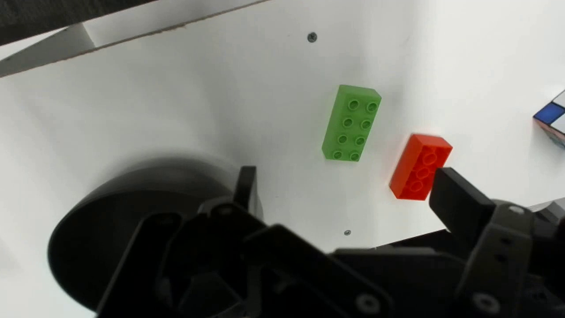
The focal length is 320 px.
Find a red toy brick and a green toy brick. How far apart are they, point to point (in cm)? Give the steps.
Red toy brick: at (419, 168), depth: about 31.0 cm
Green toy brick: at (351, 124), depth: about 28.1 cm
Difference across the image: about 8.1 cm
Depth difference = 31.0 - 28.1 = 2.9 cm
Straight-line distance = sqrt(difference across the image^2 + depth difference^2) = sqrt(8.1^2 + 2.9^2) = 8.6 cm
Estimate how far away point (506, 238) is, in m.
0.092
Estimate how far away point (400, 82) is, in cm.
28.3
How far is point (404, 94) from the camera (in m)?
0.290
